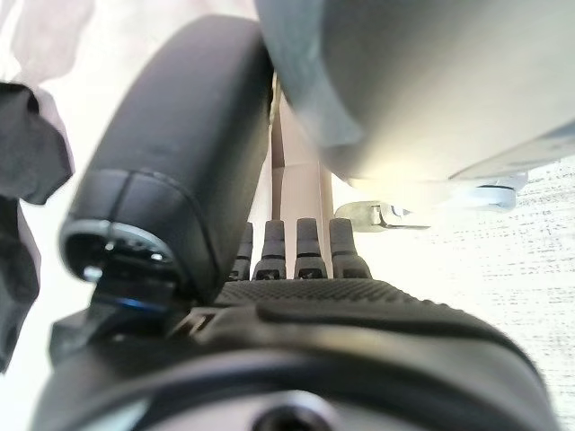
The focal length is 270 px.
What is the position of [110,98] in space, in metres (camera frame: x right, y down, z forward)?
(-0.209, -0.156, 0.366)

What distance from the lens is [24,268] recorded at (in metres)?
0.352

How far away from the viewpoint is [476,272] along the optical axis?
0.476 m

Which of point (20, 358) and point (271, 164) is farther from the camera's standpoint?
point (271, 164)

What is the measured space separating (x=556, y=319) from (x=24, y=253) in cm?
79.3

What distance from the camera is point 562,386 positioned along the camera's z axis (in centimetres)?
41.4

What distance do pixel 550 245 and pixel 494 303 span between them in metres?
0.126

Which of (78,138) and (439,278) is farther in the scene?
(439,278)

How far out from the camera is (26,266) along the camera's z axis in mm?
353

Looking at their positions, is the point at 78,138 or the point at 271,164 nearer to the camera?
the point at 78,138

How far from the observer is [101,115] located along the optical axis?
0.363 metres

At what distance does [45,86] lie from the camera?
38.1cm

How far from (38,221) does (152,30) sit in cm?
30.8

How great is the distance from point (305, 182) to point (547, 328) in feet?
1.499

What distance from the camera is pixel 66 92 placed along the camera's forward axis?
0.377 metres

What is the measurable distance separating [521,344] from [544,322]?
0.049 m

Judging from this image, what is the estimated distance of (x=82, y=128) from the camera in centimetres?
36.4

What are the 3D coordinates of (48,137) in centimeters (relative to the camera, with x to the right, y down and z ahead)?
(-28.7, -10.1, 35.8)

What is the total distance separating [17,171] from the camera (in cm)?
33.8

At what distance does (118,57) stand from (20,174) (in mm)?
200

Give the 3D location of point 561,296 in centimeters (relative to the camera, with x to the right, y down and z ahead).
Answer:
(47.1, 13.2, 42.2)
